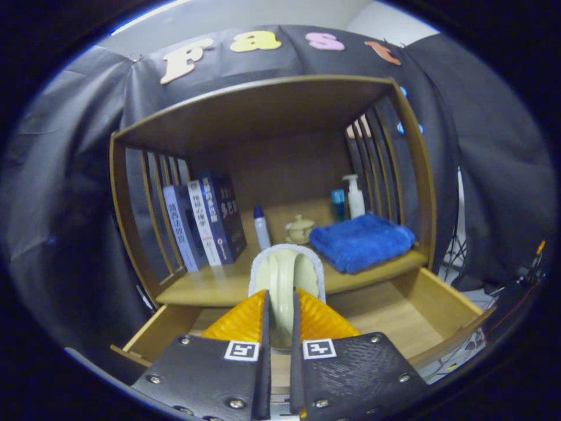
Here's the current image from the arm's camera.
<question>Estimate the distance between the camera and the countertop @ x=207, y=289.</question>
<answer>32.6 centimeters</answer>
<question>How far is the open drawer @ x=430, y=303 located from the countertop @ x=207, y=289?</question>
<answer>42.1 centimeters</answer>
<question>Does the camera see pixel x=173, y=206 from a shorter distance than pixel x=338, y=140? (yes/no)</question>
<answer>Yes</answer>
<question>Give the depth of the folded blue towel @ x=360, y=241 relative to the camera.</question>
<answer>31.3 centimeters</answer>
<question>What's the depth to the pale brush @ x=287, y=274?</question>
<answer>14.2 centimeters</answer>
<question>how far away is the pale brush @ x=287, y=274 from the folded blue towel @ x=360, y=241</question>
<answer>21.8 centimeters</answer>
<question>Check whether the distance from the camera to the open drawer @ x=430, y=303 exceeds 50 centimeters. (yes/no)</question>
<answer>No</answer>
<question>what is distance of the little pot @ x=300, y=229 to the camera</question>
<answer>49.0 centimeters</answer>
